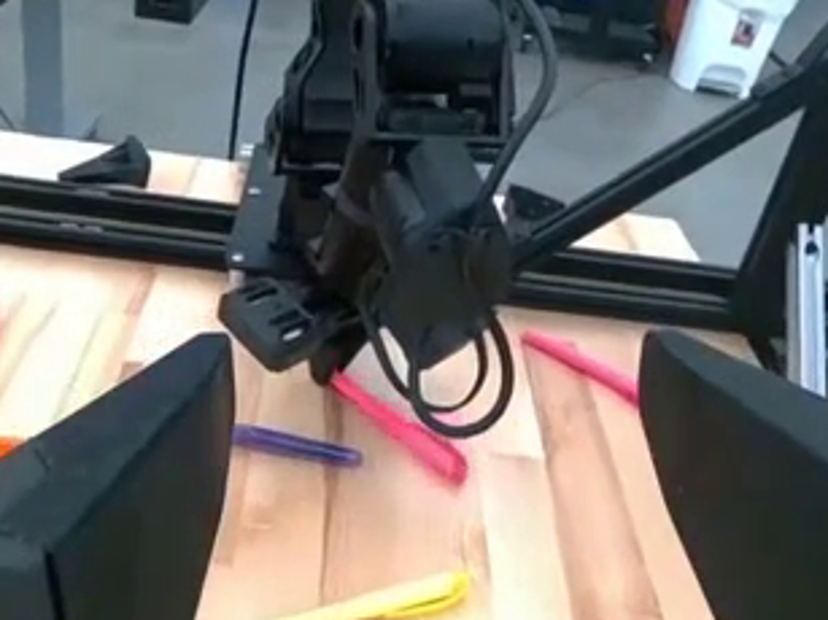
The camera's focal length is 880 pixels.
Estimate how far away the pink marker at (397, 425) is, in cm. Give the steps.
Actual size ≈ 10.3 cm
Endpoints: (335, 381), (465, 473)
Size in pixels = √((465 − 335)² + (473 − 381)²) = 159 px
Distance = focal length × actual size / size in pixels = 880 × 10.3 / 159 = 57.0 cm
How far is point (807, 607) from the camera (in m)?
0.074
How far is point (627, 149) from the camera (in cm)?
316.1
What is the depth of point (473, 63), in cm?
42.8
